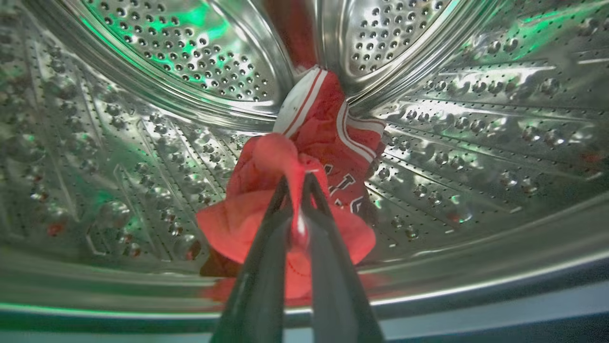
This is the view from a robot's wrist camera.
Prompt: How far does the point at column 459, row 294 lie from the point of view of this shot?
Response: The point at column 459, row 294 sits about 0.134 m away.

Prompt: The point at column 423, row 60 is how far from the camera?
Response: Roughly 0.332 m.

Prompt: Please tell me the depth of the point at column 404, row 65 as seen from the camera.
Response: It's about 0.346 m away.

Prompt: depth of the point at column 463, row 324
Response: Roughly 0.126 m from the viewpoint.

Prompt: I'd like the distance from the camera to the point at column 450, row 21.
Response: The camera is 0.297 m from the point at column 450, row 21.

